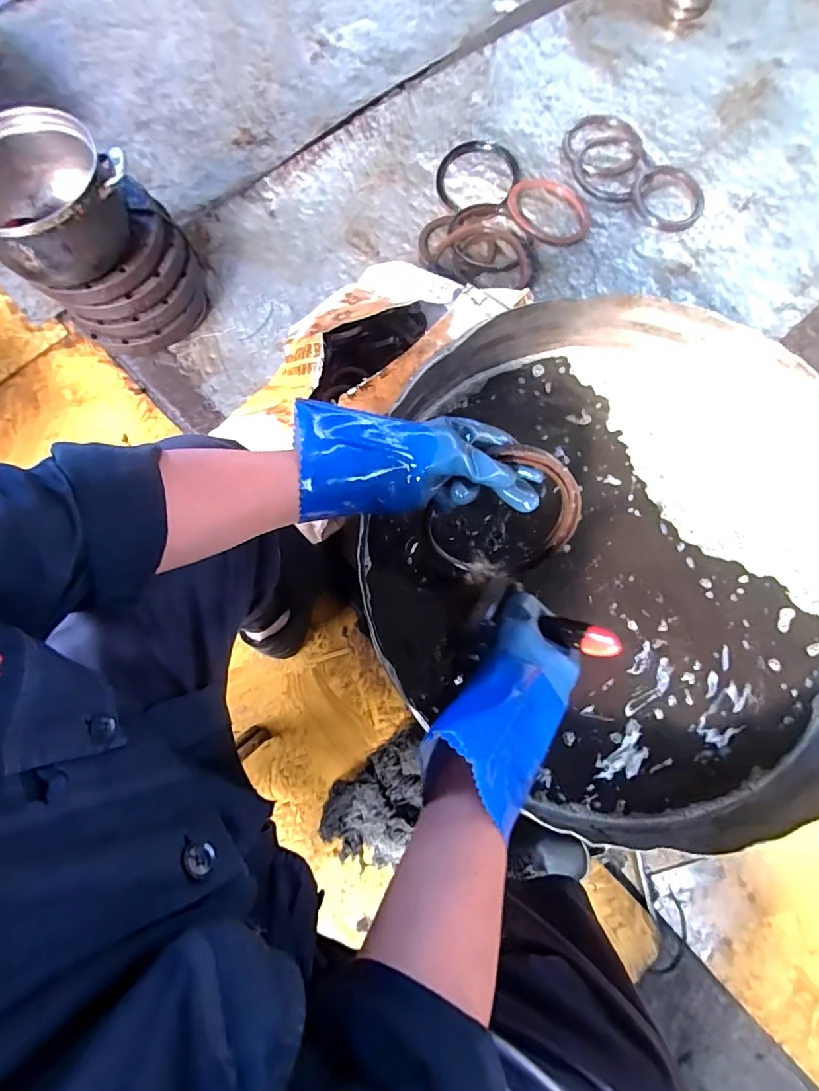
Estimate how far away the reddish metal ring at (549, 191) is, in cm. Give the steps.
Edges: (508, 212), (588, 212)
Real span ≈ 16.0 cm
Span in pixels = 588 − 508 = 80 px
Focal length ≈ 480 px
Depth = focal length × real span / span in pixels = 480 × 16.0 / 80 = 96.0 cm
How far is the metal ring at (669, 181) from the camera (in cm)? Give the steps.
Edges: (631, 198), (703, 198)
Real span ≈ 14.9 cm
Span in pixels = 703 − 631 = 72 px
Depth = focal length × real span / span in pixels = 480 × 14.9 / 72 = 99.3 cm
